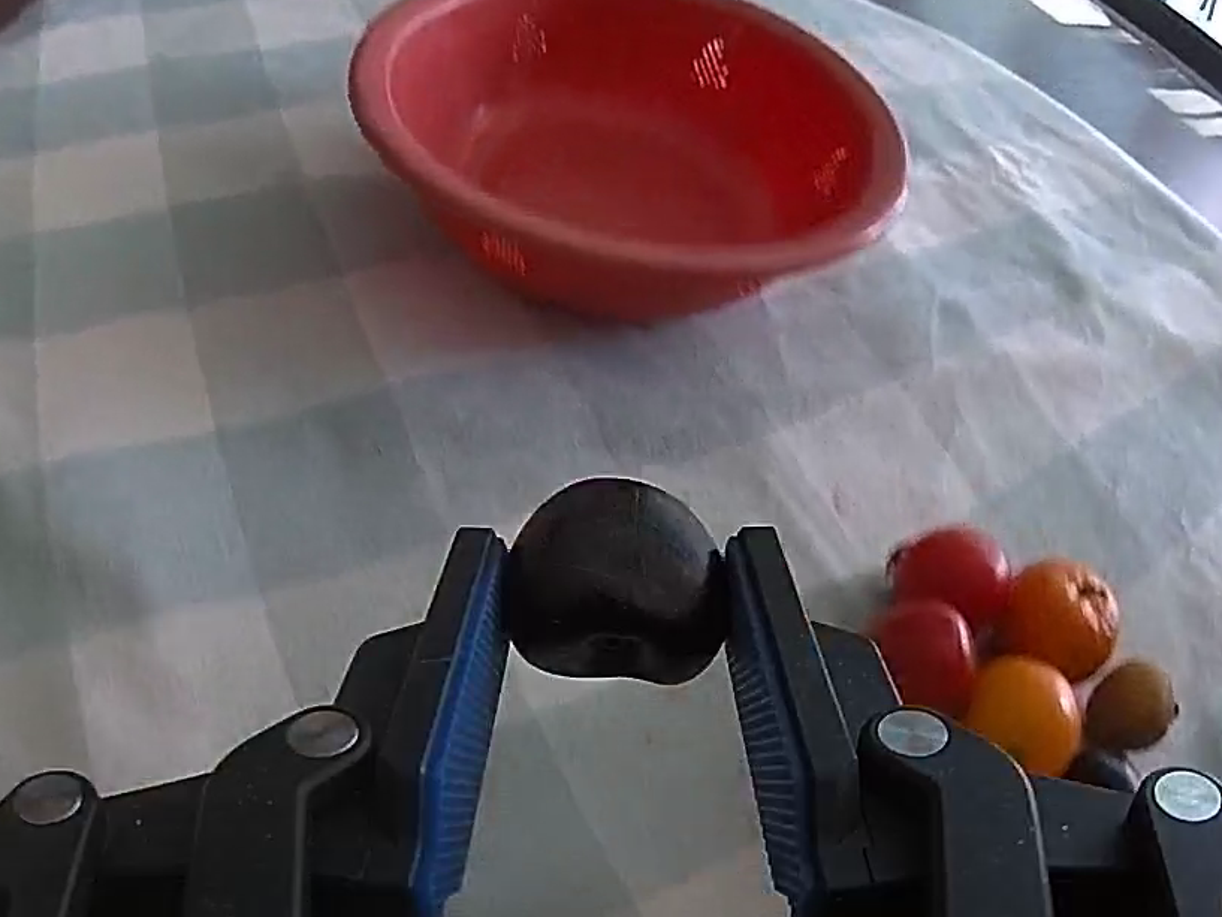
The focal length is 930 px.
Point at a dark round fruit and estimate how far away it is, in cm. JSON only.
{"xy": [612, 576], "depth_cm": 11.1}
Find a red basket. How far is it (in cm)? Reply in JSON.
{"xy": [645, 150], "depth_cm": 39.0}
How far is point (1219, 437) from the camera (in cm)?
32.8
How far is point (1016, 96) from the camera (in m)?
0.508
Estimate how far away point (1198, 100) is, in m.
1.801
